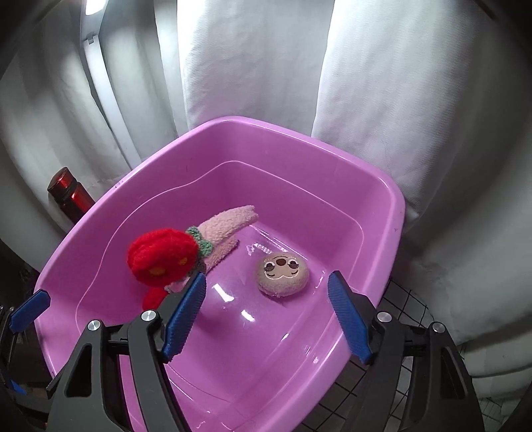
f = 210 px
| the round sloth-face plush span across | 3.0 inches. |
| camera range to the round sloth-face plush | 10.9 inches. |
